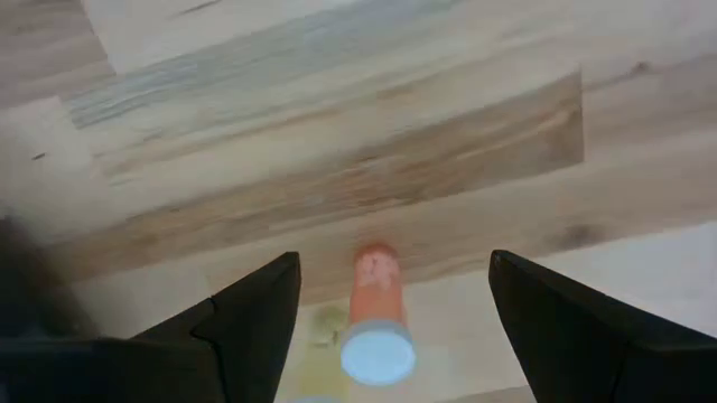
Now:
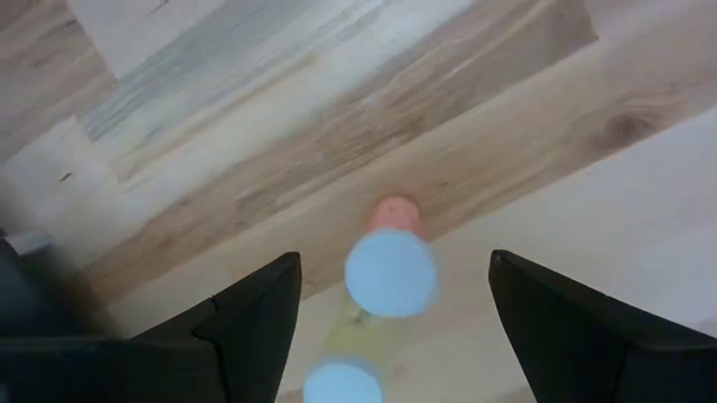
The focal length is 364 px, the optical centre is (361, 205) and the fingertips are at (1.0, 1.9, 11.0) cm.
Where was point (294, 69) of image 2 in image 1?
[312, 116]
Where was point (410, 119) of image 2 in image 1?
[412, 187]
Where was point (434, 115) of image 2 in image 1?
[434, 189]
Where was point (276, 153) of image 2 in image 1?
[278, 186]
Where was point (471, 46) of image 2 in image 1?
[482, 140]
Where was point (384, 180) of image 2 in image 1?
[375, 232]
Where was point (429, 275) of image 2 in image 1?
[407, 351]
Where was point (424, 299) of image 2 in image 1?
[401, 371]
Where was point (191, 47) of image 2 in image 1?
[208, 65]
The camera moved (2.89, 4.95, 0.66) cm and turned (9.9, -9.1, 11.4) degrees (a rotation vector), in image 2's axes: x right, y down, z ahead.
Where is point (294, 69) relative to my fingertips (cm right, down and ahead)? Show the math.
In image 1: (312, 116)
Lens distortion: small
Corrected for the turn = (312, 116) rotated by (-9.9, 9.1, -11.4) degrees = (360, 186)
Shift in y = 186 - 69 = 117 px
Pixels from centre = 186 - 205 = -19 px
Depth = (focal length * move down - pixels from centre * move ahead) / shift = (364 * 4.95 - (-19) * 0.66) / 117 = (1801.8 - (-12.54)) / 117 = 1814.34 / 117 = 15.5 cm
Right of the camera = (x - centre x) * depth / focal length = (294 - 361) * 15.5 / 364 = -2.9 cm
Down from the camera = (y - centre y) * depth / focal length = (69 - 205) * 15.5 / 364 = -5.8 cm
From the fingertips = (right, down, depth) - fingertips = (-2.9, -5.8, 15.5) - (1.0, 1.9, 11.0) = (-3.9, -7.7, 4.5) cm
Between the fingers? no
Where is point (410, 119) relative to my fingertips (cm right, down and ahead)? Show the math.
In image 1: (412, 187)
Lens distortion: small
Corrected for the turn = (412, 187) rotated by (-9.9, 9.1, -11.4) degrees = (474, 234)
Shift in y = 234 - 119 = 115 px
Pixels from centre = 234 - 205 = 29 px
Depth = (focal length * move down - pixels from centre * move ahead) / shift = (364 * 4.95 - 29 * 0.66) / 115 = (1801.8 - 19.14) / 115 = 1782.66 / 115 = 15.5 cm
Right of the camera = (x - centre x) * depth / focal length = (410 - 361) * 15.5 / 364 = 2.1 cm
Down from the camera = (y - centre y) * depth / focal length = (119 - 205) * 15.5 / 364 = -3.7 cm
From the fingertips = (right, down, depth) - fingertips = (2.1, -3.7, 15.5) - (1.0, 1.9, 11.0) = (1.1, -5.6, 4.5) cm
Between the fingers? no
